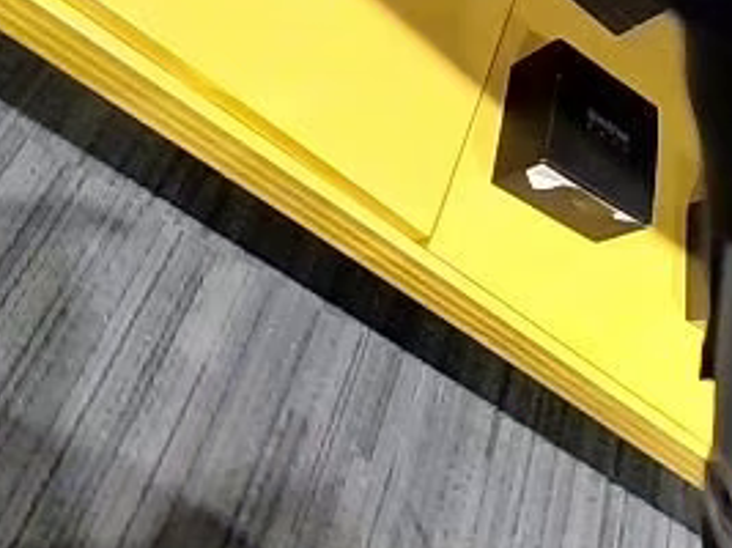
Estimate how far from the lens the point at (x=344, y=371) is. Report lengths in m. 0.695 metres
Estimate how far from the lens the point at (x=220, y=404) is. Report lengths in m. 0.630 metres
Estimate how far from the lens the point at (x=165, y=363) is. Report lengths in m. 0.616 metres
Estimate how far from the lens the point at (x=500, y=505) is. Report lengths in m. 0.761 metres
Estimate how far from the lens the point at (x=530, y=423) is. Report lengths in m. 0.795 metres
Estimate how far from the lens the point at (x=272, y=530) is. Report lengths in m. 0.635 metres
